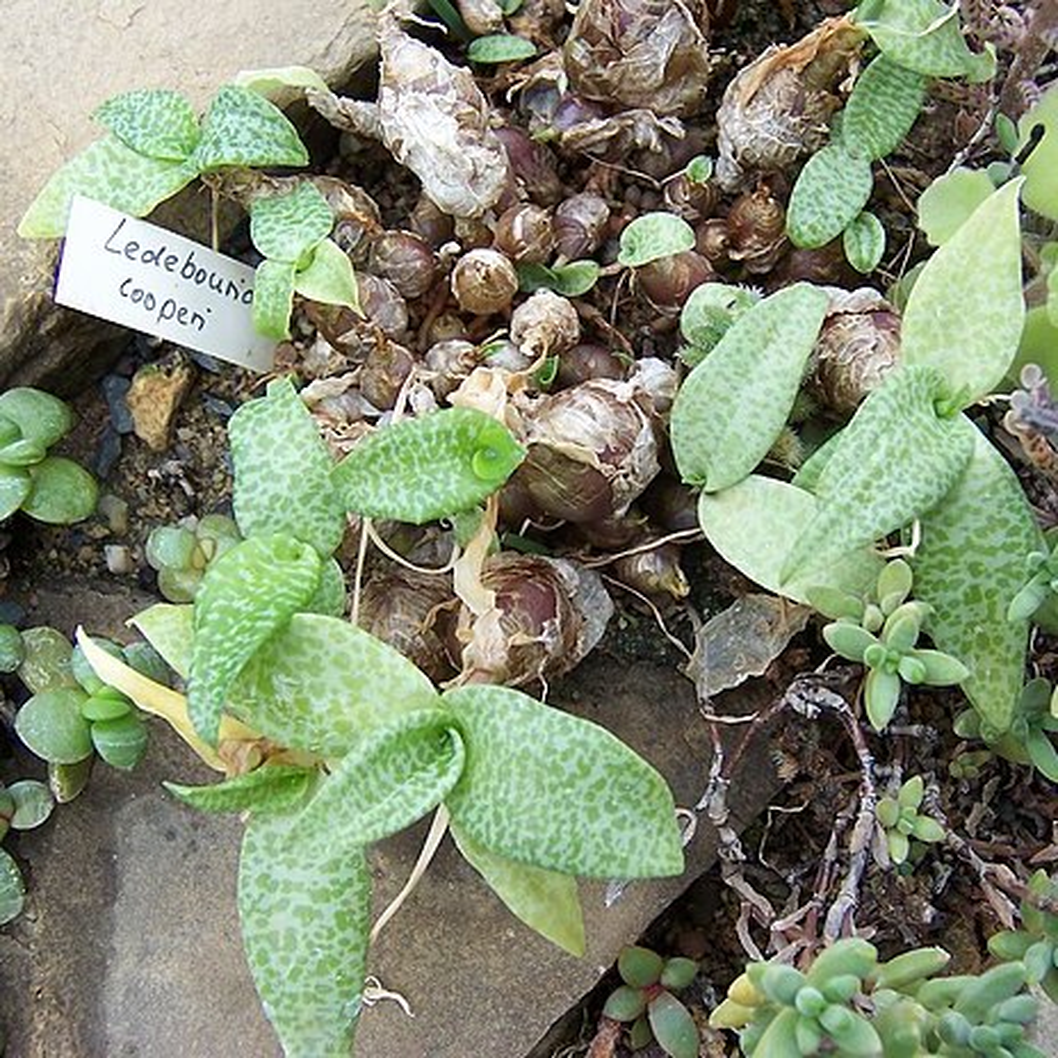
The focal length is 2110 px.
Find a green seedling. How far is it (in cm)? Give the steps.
Location: (885, 641)
Endpoints: (833, 591), (915, 685)
Apparent size = √((915 − 833)² + (685 − 591)²) = 125 px
Actual size ≈ 2.7 cm
Distance = focal length × actual size / apparent size = 2110 × 2.7 / 125 = 45.6 cm
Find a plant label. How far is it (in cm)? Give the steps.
Location: (160, 286)
Endpoints: (67, 238), (274, 345)
Apparent size = √((274 − 67)² + (345 − 238)²) = 233 px
Actual size ≈ 6.1 cm
Distance = focal length × actual size / apparent size = 2110 × 6.1 / 233 = 55.2 cm
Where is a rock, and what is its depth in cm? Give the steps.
Location: (158, 397)
Endpoints: (144, 441), (174, 354)
Apparent size = √((174 − 144)² + (441 − 354)²) = 92 px
Actual size ≈ 2.6 cm
Distance = focal length × actual size / apparent size = 2110 × 2.6 / 92 = 59.6 cm
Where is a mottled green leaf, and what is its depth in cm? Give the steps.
Location: (979, 580)
Endpoints: (967, 425), (986, 737)
Apparent size = √((986 − 967)² + (737 − 425)²) = 313 px
Actual size ≈ 7.1 cm
Distance = focal length × actual size / apparent size = 2110 × 7.1 / 313 = 47.9 cm
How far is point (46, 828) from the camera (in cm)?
56.8
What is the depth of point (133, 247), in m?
0.55
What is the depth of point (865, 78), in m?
0.54
